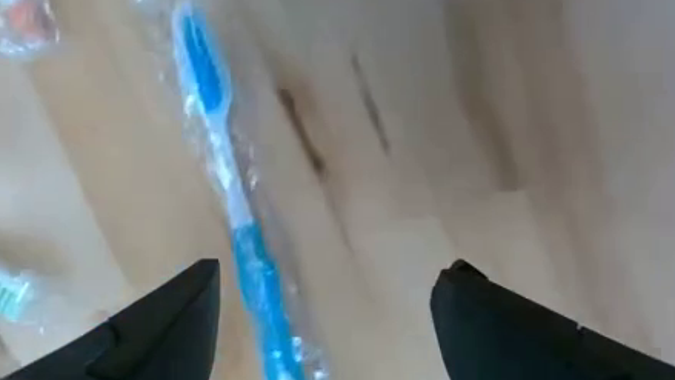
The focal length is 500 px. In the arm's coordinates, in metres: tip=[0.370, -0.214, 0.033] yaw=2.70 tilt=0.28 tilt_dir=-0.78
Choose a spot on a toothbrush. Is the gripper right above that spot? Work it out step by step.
Toothbrush: pixel (203, 71)
Spot straight below the gripper: (352, 224)
Gap right in the image ≈ -0.042 m
Gap up in the image ≈ 0.043 m
Image right, in the arm's axes = (cos(yaw), sin(yaw)) = (cos(2.70), sin(2.70)) = (-0.904, 0.427)
Image up, in the arm's axes = (-sin(yaw), cos(yaw)) = (-0.427, -0.904)
Move = gap right · image right + gap up · image up = -0.042 · (-0.904, 0.427) + 0.043 · (-0.427, -0.904) = (0.020, -0.057) m
New position = tip + move = (0.370, -0.214) + (0.020, -0.057) = (0.390, -0.271) m
Distance to move = √(0.020² + (-0.057)²) = 0.060 m
Lined up (within 0.02 m)? 0.060 ≥ 0.02, so no
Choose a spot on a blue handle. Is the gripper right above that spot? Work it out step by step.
Blue handle: pixel (260, 285)
Spot straight below the gripper: (352, 224)
Gap right in the image ≈ -0.027 m
Gap up in the image ≈ -0.023 m
Image right, in the arm's axes = (cos(yaw), sin(yaw)) = (cos(2.70), sin(2.70)) = (-0.904, 0.427)
Image up, in the arm's axes = (-sin(yaw), cos(yaw)) = (-0.427, -0.904)
Move = gap right · image right + gap up · image up = -0.027 · (-0.904, 0.427) + (-0.023) · (-0.427, -0.904) = (0.034, 0.009) m
New position = tip + move = (0.370, -0.214) + (0.034, 0.009) = (0.404, -0.205) m
Distance to move = √(0.034² + 0.009²) = 0.035 m
Lined up (within 0.02 m)? 0.035 ≥ 0.02, so no
